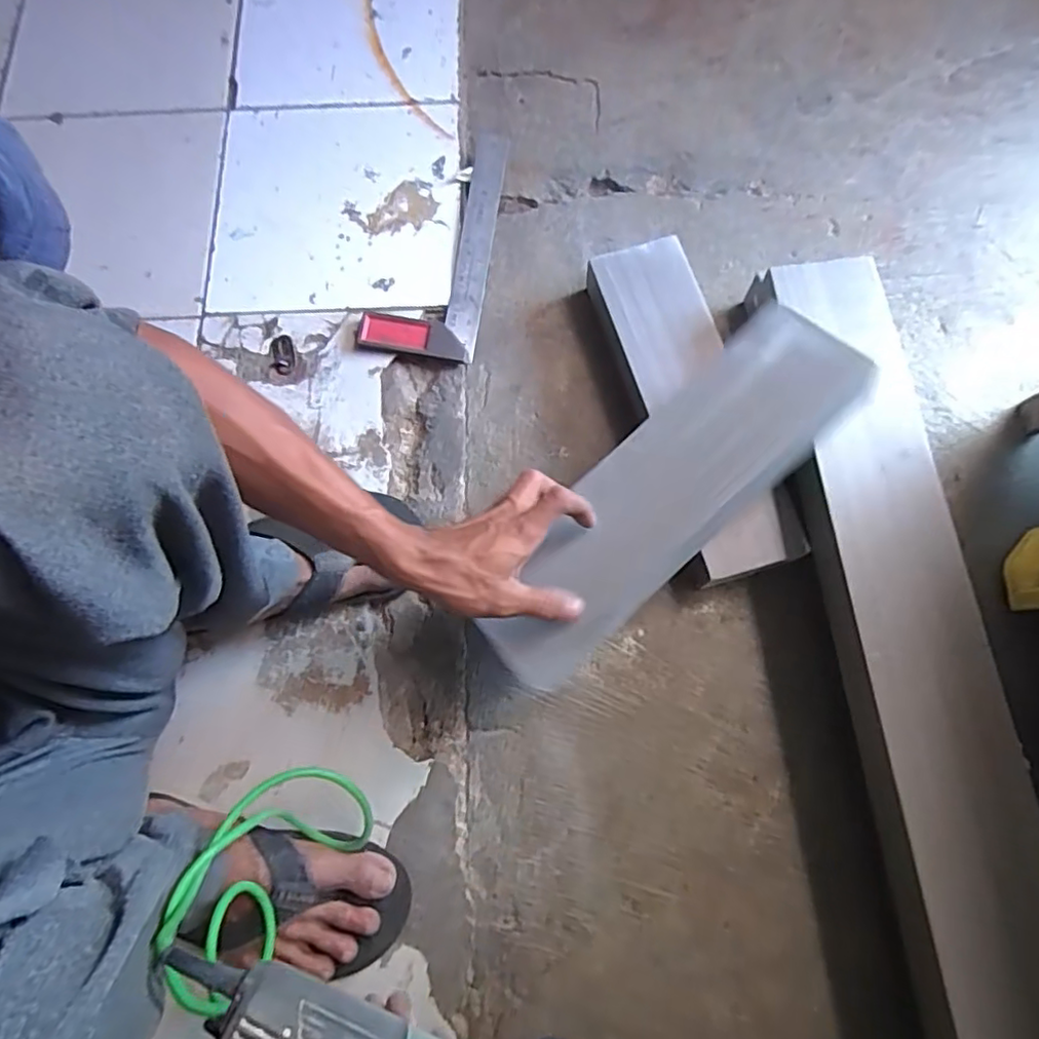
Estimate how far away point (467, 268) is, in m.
0.72
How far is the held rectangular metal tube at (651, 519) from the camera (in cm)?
51.4
